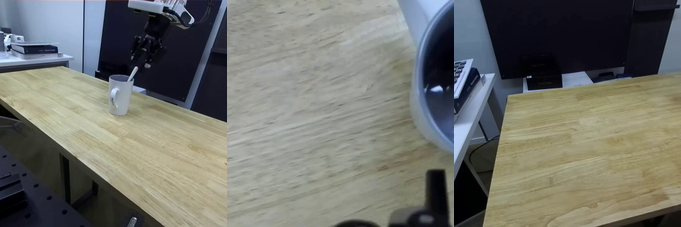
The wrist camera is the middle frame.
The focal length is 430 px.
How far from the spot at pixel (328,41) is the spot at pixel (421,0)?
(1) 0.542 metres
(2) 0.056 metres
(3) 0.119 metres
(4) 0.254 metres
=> 3
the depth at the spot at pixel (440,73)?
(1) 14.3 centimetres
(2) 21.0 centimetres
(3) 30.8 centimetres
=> 3
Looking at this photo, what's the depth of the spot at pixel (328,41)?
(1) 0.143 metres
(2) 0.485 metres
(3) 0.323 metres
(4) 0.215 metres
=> 3
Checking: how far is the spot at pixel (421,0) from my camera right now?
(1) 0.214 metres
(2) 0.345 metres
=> 1
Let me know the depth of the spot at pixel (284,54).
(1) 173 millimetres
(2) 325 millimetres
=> 2
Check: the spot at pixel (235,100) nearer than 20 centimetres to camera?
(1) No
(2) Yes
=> 1
